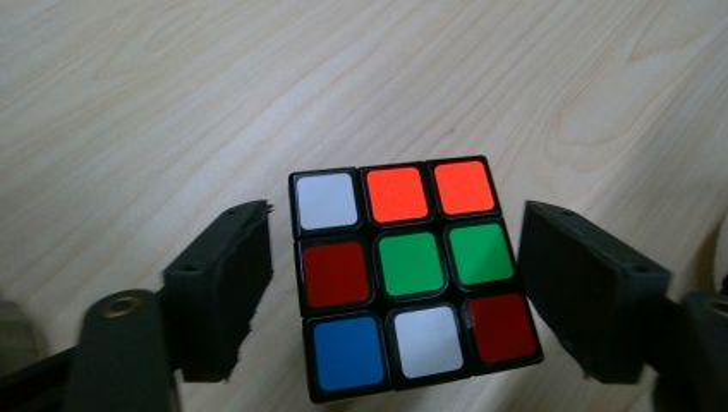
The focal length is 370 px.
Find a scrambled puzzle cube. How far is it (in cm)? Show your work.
Position in the image: (412, 273)
Endpoints: (392, 165), (427, 384)
Span in the image = √((427 - 392)² + (384 - 165)²) = 222 px
Real span ≈ 5.5 cm
Distance = focal length × real span / span in the image = 370 × 5.5 / 222 = 9.2 cm
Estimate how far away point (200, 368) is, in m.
0.070
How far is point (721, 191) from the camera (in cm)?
17.8
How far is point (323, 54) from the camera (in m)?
0.183
